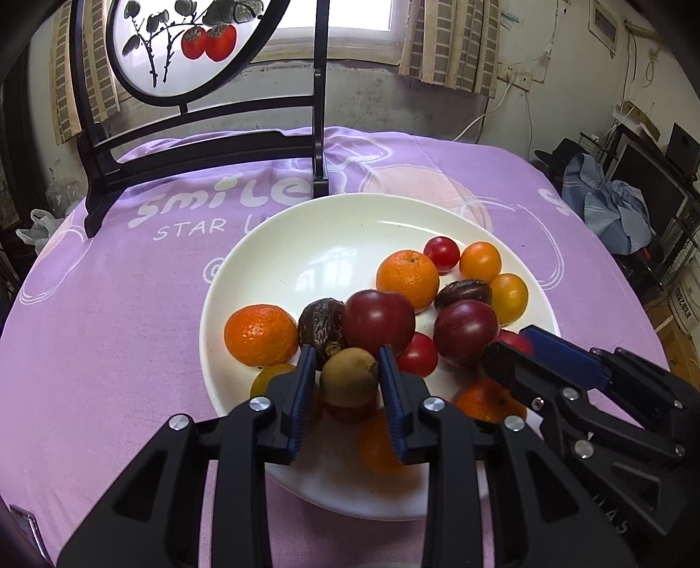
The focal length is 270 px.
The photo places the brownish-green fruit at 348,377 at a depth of eleven centimetres.
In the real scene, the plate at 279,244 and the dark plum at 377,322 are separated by twelve centimetres, point to point.
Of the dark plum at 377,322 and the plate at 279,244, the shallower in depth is the dark plum.
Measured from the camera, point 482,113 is seventy-nine centimetres away.
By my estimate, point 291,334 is fourteen centimetres from the camera.
